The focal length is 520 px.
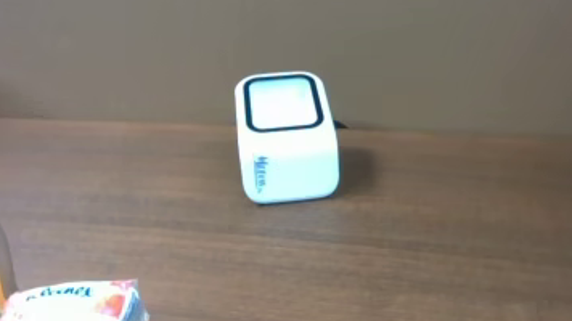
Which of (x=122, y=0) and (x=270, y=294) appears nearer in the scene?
(x=270, y=294)

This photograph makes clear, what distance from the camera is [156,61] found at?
655 millimetres

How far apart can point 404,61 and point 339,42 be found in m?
0.075

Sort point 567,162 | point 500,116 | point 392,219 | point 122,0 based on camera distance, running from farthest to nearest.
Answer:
point 122,0, point 500,116, point 567,162, point 392,219

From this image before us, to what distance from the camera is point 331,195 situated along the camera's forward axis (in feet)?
1.621

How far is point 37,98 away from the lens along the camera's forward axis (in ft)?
2.377

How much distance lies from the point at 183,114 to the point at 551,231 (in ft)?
1.491

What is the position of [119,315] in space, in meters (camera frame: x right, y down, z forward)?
(-0.064, 0.060, 0.206)

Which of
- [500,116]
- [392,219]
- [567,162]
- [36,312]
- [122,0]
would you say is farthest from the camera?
[122,0]

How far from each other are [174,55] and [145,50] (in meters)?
0.037

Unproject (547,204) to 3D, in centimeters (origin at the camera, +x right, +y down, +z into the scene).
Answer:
(23.6, 4.0, 45.1)

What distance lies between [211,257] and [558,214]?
0.298m

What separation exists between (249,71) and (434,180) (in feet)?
0.850

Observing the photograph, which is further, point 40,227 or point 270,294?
point 40,227

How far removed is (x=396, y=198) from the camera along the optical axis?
1.573 ft

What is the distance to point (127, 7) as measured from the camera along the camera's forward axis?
2.068 ft

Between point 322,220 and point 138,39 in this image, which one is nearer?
point 322,220

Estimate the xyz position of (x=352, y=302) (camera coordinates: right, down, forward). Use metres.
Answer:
(0.047, 0.100, 0.359)

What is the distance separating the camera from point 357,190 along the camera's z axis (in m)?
0.497

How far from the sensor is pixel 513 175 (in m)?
0.500

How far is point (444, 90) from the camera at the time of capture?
1.908 ft

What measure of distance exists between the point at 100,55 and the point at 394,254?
46.0cm

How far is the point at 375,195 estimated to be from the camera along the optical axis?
488mm
